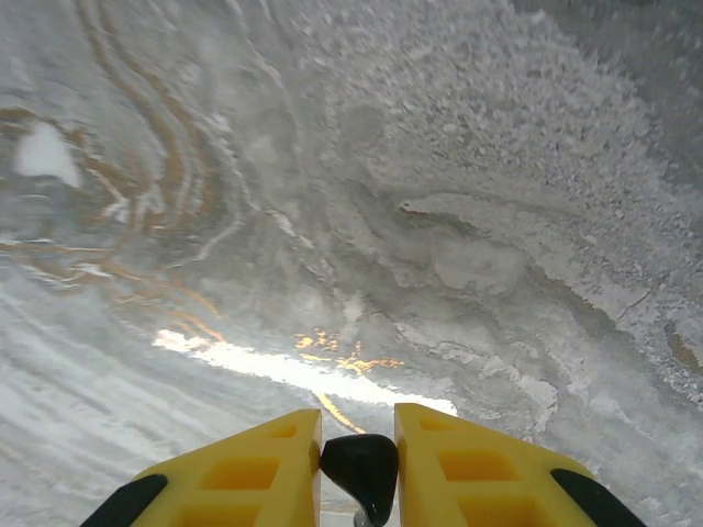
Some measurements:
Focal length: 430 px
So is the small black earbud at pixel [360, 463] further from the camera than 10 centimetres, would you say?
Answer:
no
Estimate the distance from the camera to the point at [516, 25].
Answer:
10.5 centimetres
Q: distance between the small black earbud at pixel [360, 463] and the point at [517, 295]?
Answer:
6.6 centimetres
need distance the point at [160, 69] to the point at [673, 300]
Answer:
15.5 centimetres
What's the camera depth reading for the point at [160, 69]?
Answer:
12.0 centimetres
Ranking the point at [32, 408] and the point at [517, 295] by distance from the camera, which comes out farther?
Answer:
the point at [32, 408]
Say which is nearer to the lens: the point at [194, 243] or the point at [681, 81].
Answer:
the point at [681, 81]
